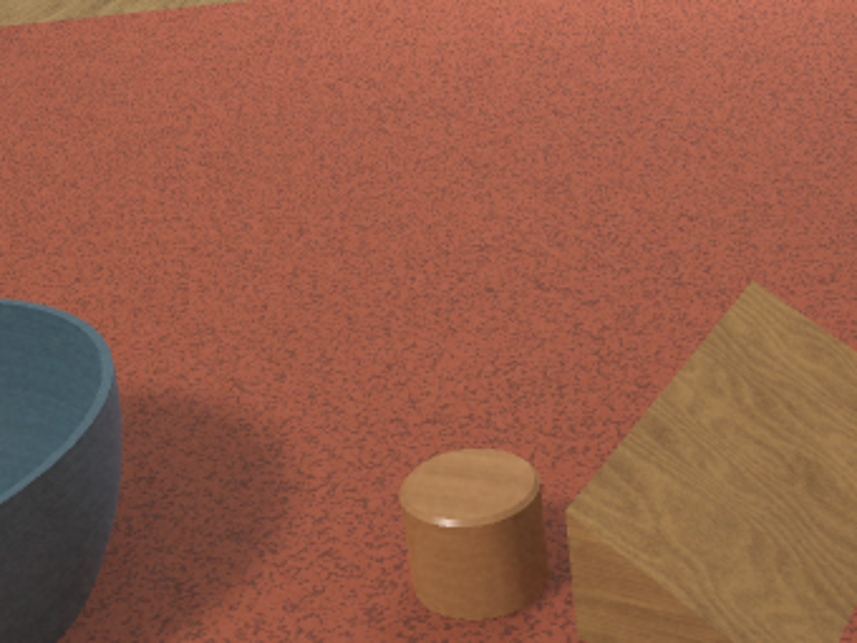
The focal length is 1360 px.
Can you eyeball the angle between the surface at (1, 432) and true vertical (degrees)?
23
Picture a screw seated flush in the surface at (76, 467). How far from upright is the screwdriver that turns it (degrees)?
87
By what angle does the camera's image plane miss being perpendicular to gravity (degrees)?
65
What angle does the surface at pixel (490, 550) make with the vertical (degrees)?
0
